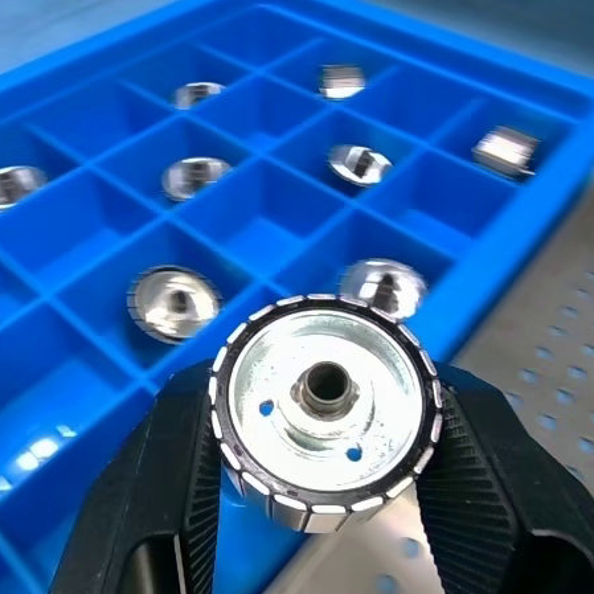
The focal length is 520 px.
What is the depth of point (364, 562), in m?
0.172
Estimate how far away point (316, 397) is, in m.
0.079
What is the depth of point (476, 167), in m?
0.227
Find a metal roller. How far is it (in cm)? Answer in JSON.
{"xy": [323, 412], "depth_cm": 8.1}
